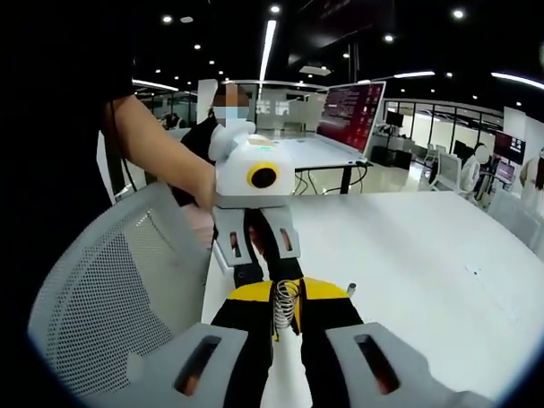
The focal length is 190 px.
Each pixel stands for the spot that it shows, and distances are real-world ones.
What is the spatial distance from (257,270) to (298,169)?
0.343 meters

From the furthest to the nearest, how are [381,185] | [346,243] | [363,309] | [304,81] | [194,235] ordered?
[304,81] > [381,185] > [346,243] > [194,235] > [363,309]

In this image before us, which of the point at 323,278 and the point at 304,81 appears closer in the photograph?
the point at 323,278

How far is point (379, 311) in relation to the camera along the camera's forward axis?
22.9 centimetres

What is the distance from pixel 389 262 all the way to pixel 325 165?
11.22 inches

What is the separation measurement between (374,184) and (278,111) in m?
3.723

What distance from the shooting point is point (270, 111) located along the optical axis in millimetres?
5361

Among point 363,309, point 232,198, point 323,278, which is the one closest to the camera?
point 232,198

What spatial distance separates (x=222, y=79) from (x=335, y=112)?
5.824 m

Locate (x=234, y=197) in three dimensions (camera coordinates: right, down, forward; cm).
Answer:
(-3.4, -0.6, 17.2)

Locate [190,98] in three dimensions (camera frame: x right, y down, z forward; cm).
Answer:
(-253.0, -318.6, 476.6)

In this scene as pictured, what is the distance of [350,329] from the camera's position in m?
0.056

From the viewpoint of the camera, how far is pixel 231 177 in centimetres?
15.9

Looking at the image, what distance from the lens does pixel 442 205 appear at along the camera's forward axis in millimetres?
574

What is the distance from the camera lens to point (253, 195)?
17.3 cm

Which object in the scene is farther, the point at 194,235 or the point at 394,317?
the point at 194,235

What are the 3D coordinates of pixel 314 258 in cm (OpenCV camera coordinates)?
(8.2, 10.8, 35.6)

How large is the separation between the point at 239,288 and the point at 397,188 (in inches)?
147.28

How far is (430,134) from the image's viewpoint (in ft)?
12.942

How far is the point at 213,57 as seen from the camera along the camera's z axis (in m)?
3.720

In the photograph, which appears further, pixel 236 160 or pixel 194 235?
pixel 194 235

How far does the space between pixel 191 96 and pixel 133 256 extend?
19.988 feet

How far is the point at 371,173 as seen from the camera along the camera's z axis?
372.0 cm
